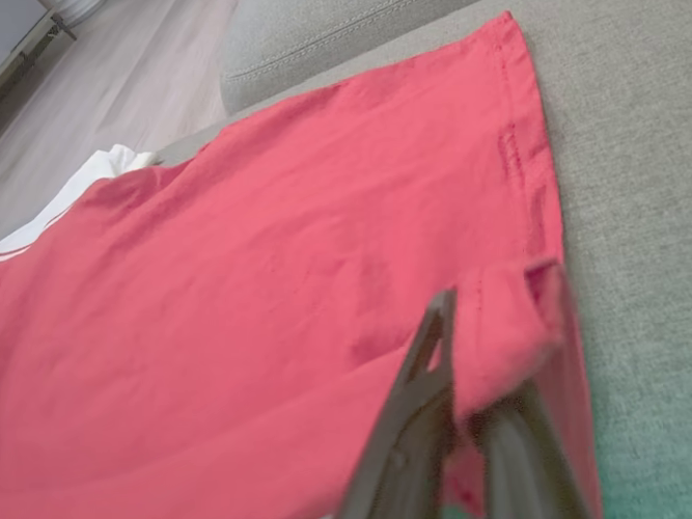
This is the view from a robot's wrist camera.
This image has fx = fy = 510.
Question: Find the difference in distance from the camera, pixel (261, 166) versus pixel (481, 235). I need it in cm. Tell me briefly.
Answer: The depth of pixel (261, 166) exceeds that of pixel (481, 235) by 10.8 cm.

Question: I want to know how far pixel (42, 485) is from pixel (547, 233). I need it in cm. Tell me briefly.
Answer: Pixel (547, 233) lies at a distance from pixel (42, 485) of about 20.9 cm.

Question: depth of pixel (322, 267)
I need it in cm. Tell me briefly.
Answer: In camera coordinates, pixel (322, 267) has a depth of 19.8 cm.

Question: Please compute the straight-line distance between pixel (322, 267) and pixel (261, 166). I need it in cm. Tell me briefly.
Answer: The segment joining pixel (322, 267) and pixel (261, 166) has a length of 9.8 cm.

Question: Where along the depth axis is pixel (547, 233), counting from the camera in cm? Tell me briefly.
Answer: The estimated depth of pixel (547, 233) from the camera is 15.7 cm.

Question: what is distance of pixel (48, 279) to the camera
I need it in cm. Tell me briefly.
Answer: The z-distance from the camera to pixel (48, 279) is 31.9 cm.

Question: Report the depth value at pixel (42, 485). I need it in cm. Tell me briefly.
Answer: The range from the camera to pixel (42, 485) is 21.6 cm.

